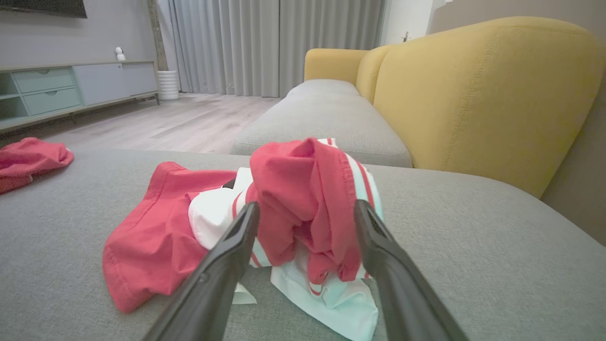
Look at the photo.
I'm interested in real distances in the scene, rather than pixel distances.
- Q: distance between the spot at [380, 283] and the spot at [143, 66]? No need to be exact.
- 3.4m
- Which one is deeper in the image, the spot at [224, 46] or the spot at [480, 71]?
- the spot at [224, 46]
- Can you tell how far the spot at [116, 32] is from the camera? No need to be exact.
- 2.5m
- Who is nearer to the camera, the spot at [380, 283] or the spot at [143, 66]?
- the spot at [380, 283]
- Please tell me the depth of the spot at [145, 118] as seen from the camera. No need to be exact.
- 2.3m
